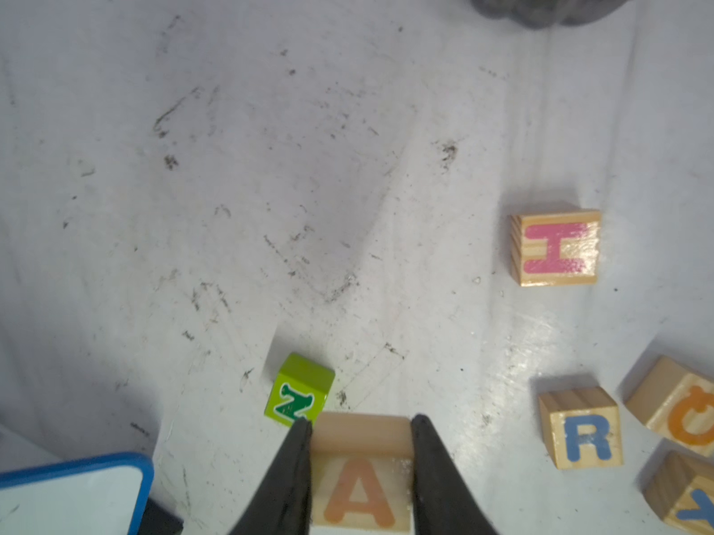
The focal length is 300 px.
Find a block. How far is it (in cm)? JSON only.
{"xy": [687, 407], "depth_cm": 13.0}
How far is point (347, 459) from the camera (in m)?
0.080
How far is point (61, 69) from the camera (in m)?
0.164
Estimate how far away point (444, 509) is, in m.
0.061
